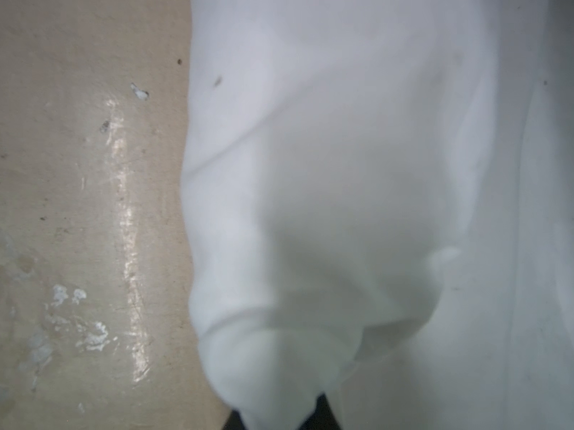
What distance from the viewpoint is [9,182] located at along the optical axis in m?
0.111

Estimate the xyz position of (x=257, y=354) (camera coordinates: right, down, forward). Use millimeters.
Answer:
(-10, 43, 80)

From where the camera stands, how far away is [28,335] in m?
0.110

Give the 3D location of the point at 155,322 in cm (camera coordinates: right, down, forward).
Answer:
(-6.8, 5.2, 12.3)

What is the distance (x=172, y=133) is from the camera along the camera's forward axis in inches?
5.04

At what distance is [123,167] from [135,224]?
0.028 m

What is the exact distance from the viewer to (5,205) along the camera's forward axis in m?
0.110

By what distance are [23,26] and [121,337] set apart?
15.1 cm

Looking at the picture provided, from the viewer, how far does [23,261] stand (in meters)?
0.111

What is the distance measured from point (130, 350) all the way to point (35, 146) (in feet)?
0.343

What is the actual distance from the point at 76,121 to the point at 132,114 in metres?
0.026

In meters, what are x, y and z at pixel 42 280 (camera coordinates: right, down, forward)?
(-0.117, 0.029, 0.113)

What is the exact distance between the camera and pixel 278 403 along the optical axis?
65mm

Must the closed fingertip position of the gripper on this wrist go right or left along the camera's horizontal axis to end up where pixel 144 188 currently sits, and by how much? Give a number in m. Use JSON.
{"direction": "left", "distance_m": 0.073}

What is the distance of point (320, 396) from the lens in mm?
66

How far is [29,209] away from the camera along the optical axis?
11.2cm

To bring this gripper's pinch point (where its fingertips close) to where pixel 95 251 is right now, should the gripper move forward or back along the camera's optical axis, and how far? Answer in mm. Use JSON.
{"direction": "forward", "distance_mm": 23}

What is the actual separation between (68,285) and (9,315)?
26 millimetres

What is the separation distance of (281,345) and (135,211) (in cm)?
9.6

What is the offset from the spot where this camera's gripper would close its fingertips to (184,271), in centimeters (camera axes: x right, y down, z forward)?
(-5.3, -2.2, 3.2)

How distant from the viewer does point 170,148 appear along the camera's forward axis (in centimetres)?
12.8

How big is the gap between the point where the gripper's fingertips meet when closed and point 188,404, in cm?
7.2
